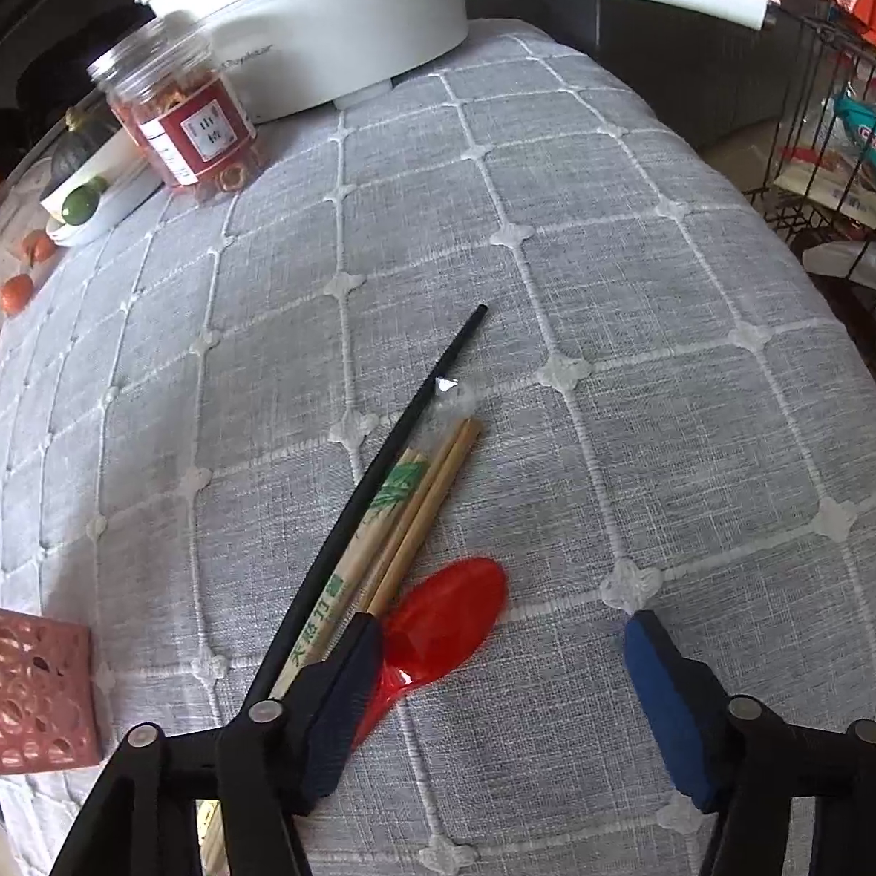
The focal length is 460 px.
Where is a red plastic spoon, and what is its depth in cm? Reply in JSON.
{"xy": [448, 615], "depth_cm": 12.0}
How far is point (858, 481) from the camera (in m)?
0.119
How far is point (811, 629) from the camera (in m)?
0.109
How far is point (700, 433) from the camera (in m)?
0.131
